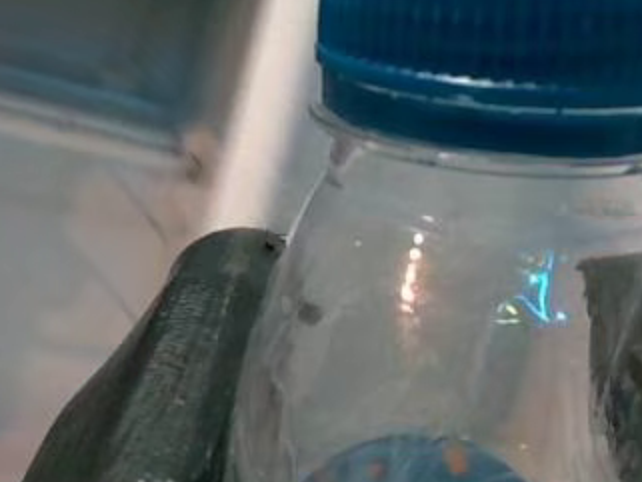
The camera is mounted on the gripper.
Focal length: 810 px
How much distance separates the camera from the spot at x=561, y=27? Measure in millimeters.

58 millimeters.

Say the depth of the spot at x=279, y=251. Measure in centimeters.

8.1 centimeters.

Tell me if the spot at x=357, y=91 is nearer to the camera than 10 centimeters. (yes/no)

Yes.

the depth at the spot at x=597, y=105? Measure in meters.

0.060 meters.

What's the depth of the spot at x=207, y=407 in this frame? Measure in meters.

0.066 meters.

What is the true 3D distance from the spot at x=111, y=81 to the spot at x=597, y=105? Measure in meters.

0.459 meters.

